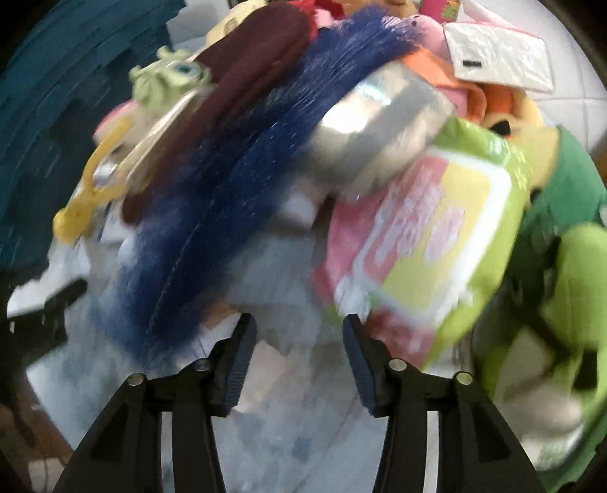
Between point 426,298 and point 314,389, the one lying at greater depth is point 314,389.
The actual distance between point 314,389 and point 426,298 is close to four inches.
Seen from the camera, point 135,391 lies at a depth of two inches.
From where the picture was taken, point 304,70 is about three inches away.
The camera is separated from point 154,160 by four inches.
